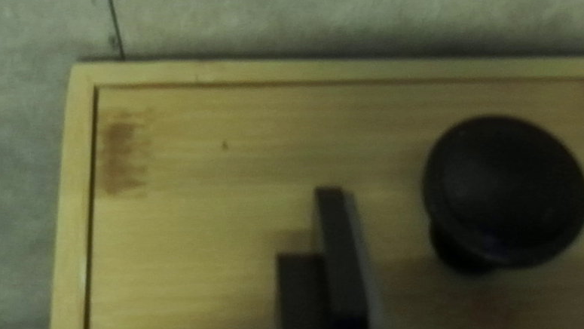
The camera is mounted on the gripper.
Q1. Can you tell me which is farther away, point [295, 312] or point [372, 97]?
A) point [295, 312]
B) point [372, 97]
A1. B)

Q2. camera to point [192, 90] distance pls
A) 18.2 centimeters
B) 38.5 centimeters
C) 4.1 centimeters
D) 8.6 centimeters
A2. A)

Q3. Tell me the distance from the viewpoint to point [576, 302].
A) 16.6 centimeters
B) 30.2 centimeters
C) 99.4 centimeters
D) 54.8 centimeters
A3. A)

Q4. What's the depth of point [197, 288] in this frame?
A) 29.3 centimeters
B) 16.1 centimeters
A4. B)

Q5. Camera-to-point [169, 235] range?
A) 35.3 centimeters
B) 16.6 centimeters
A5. B)

